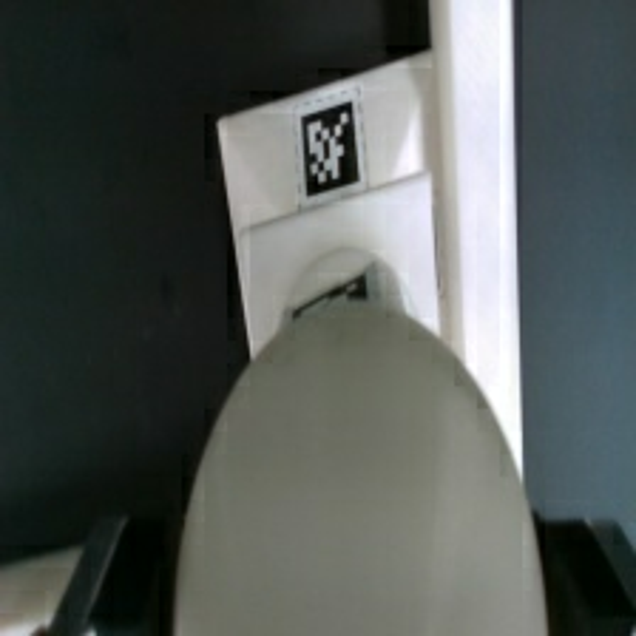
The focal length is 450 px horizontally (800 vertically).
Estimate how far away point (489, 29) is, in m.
0.146
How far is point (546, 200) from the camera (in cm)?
18.8
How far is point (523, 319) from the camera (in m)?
0.198
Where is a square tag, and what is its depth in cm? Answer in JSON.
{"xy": [330, 143], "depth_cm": 16.7}
